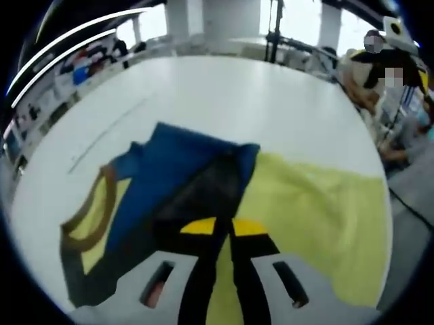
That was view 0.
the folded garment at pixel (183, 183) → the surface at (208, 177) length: 2.7 centimetres.
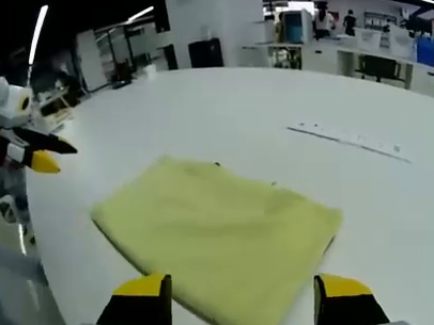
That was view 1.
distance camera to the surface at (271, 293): 19.8 centimetres.
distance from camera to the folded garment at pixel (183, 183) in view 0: 14.4 centimetres.
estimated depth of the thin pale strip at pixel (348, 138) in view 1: 42.9 centimetres.
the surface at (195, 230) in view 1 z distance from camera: 30.1 centimetres.
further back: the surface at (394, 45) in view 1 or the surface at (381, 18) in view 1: The surface at (381, 18) in view 1.
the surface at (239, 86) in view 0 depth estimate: 31.1 centimetres.
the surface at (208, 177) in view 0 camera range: 14.0 centimetres.
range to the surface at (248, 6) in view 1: 265.7 centimetres.
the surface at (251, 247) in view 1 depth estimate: 25.5 centimetres.
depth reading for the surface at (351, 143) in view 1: 41.4 centimetres.
